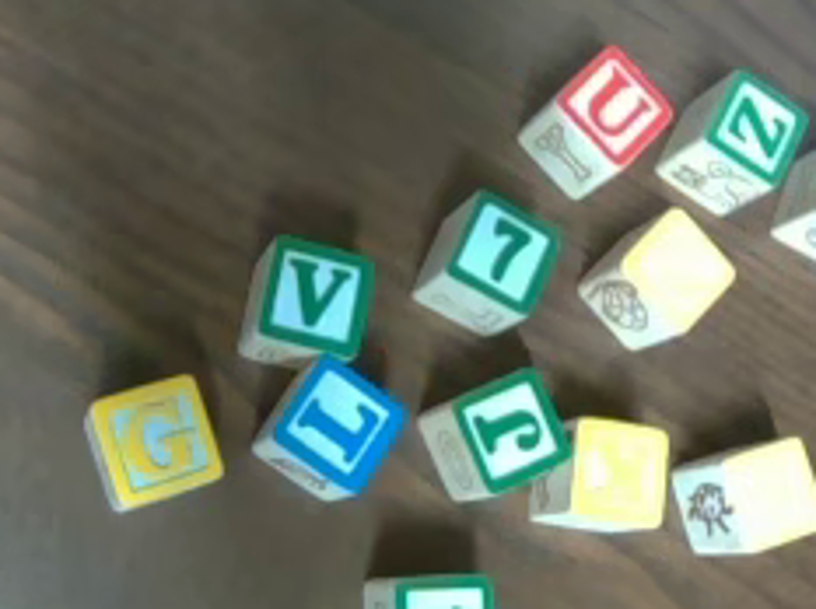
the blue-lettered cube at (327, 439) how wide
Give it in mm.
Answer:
34 mm
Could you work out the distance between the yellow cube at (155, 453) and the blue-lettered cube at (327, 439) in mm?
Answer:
49 mm
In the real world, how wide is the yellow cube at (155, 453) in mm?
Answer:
32 mm
